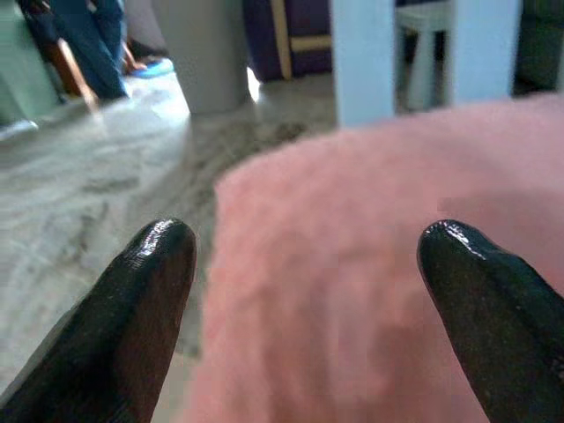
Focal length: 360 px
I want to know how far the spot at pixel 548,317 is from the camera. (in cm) ~6.1 centimetres
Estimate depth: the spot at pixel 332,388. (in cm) ~11.8 centimetres
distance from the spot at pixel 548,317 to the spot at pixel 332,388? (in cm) ~7.5 centimetres
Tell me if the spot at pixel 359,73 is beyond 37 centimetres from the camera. no
